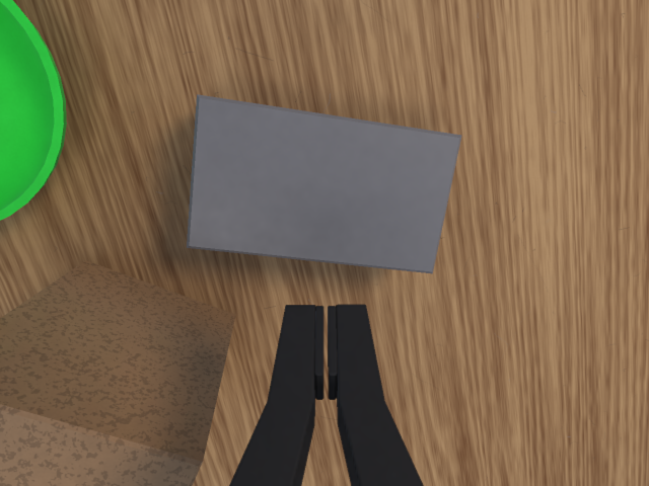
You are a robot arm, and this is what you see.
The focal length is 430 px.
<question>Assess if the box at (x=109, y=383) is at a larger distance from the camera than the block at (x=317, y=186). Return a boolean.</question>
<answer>false</answer>
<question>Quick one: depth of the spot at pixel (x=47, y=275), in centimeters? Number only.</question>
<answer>18.3</answer>
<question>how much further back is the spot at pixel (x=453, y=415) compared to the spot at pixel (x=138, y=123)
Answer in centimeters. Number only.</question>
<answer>5.1</answer>
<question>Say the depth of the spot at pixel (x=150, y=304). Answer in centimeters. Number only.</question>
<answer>17.1</answer>
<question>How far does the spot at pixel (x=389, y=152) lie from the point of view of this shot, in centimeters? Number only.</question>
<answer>15.3</answer>
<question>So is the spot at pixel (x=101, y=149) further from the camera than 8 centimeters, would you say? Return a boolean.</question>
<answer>true</answer>
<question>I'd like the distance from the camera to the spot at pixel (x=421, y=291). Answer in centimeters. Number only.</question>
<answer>20.3</answer>
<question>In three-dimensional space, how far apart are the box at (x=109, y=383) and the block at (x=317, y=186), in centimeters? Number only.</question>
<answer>8.9</answer>
